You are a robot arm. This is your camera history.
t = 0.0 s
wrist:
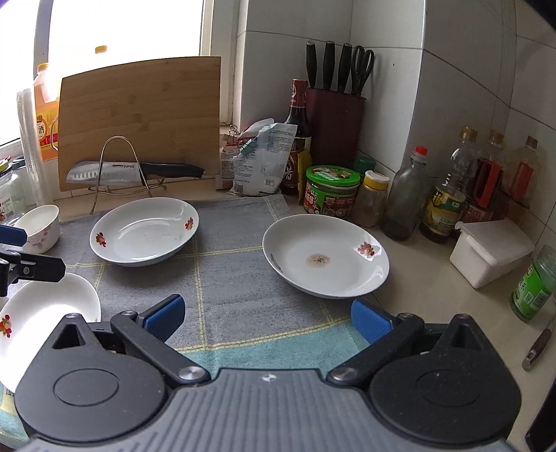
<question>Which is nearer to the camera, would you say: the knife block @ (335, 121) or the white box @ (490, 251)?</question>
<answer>white box</answer>
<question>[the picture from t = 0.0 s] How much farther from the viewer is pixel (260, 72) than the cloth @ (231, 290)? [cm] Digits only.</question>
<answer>16.7</answer>
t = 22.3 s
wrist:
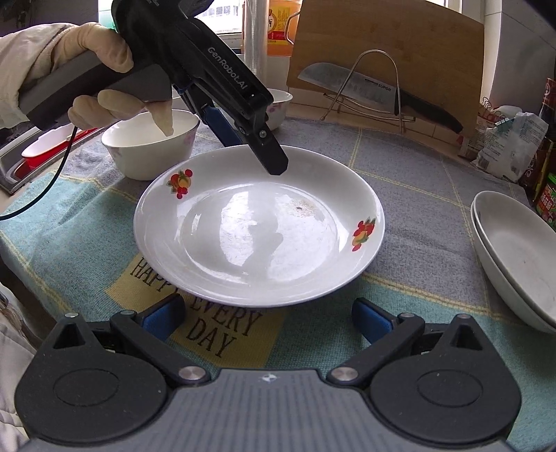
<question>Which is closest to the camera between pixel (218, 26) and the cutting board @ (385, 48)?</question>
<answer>cutting board @ (385, 48)</answer>
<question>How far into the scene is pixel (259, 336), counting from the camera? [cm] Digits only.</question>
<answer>14.1</answer>
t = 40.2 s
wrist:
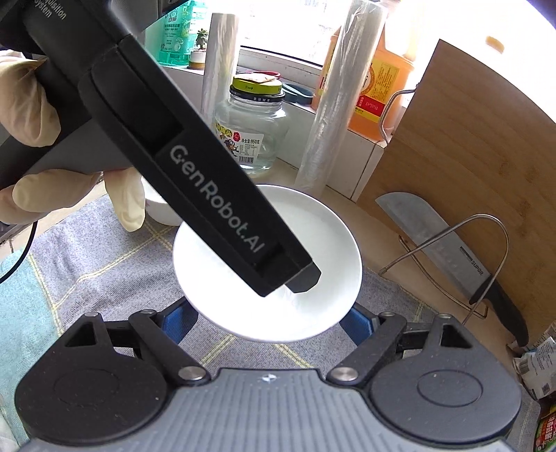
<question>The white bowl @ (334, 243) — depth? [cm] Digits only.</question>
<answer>15.6</answer>
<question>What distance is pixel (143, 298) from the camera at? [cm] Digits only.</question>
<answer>22.9</answer>
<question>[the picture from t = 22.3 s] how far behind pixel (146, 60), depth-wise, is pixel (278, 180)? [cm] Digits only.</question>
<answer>10.3</answer>
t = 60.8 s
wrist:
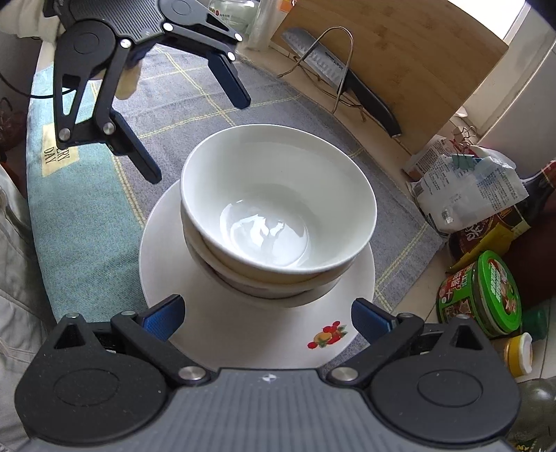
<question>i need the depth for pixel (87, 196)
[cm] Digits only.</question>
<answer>21.5</answer>
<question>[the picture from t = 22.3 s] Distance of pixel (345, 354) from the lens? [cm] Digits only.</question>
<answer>13.4</answer>
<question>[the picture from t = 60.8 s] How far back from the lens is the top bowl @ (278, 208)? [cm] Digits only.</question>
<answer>16.5</answer>
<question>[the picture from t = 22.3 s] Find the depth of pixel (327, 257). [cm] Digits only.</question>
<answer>17.8</answer>
